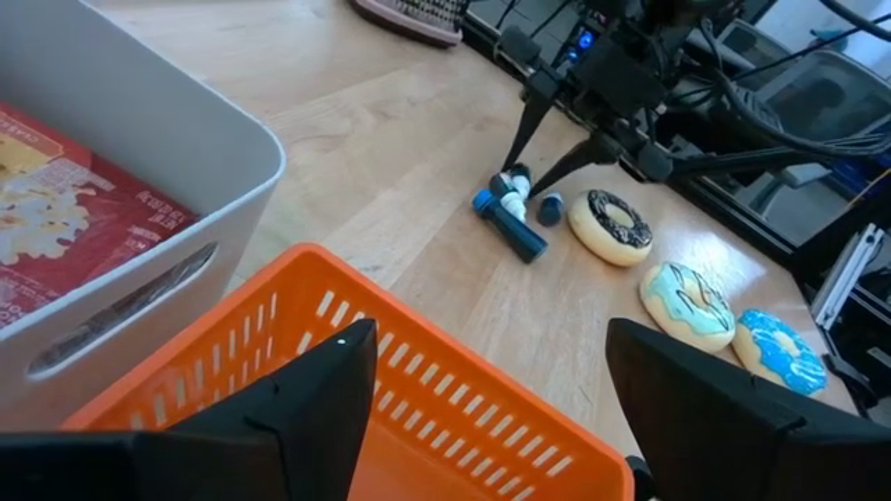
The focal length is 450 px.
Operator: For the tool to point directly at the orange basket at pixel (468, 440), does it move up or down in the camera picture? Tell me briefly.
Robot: Down from the camera's view.
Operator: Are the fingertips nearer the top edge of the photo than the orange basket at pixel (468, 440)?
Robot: Yes.
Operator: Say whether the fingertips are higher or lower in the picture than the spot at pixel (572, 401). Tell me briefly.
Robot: In the picture, the fingertips appear higher than the spot at pixel (572, 401).
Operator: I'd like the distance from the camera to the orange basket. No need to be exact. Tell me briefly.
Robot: I'd say 7 in.
